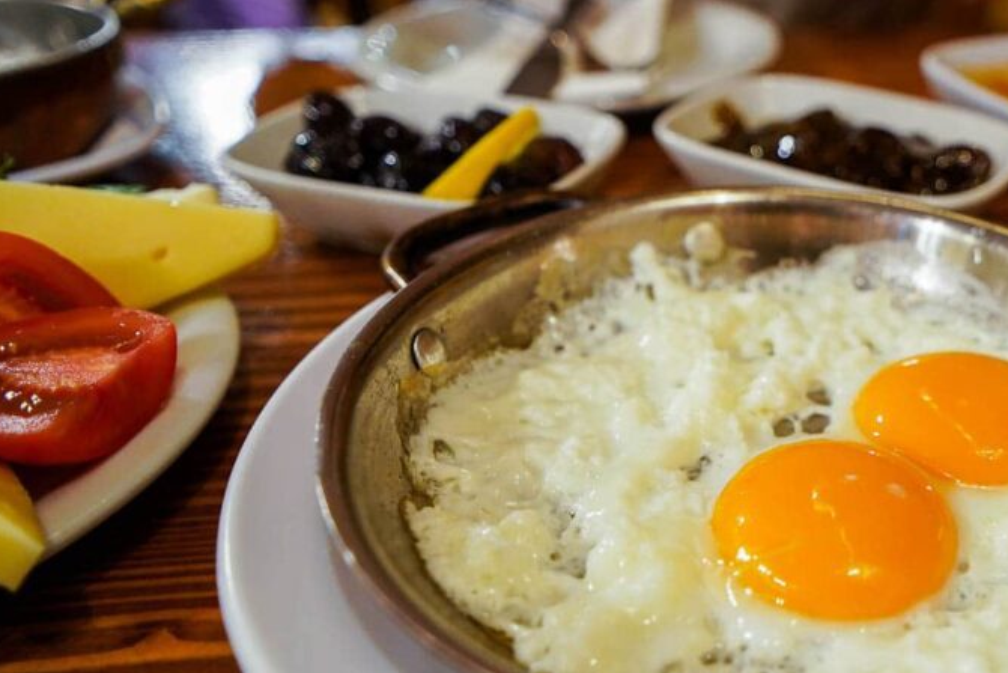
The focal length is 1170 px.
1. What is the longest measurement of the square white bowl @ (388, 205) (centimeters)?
11 centimeters.
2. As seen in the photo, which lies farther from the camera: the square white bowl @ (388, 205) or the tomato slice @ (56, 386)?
The square white bowl.
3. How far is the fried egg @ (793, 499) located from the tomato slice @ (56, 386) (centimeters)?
15 centimeters.
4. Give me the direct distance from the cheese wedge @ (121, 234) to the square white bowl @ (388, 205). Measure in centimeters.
7 centimeters.
